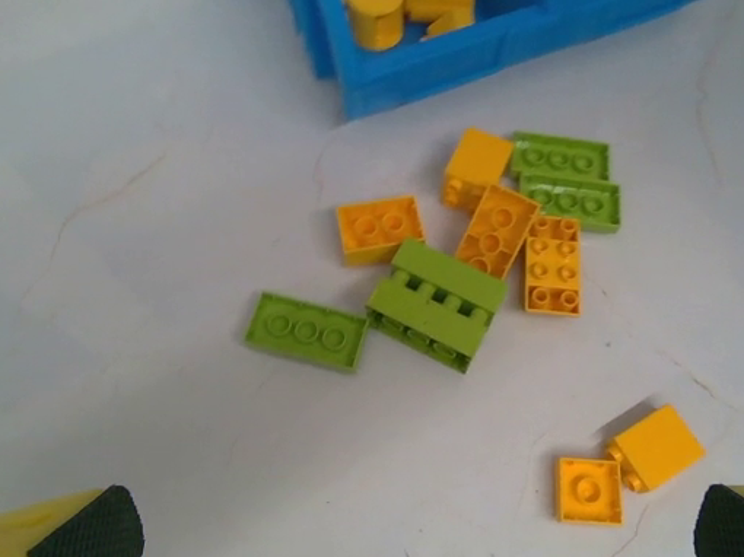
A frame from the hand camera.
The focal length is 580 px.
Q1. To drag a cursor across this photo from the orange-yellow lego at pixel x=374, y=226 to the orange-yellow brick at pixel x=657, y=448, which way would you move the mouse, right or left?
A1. right

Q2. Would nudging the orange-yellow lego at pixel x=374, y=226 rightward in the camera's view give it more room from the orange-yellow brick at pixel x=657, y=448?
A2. no

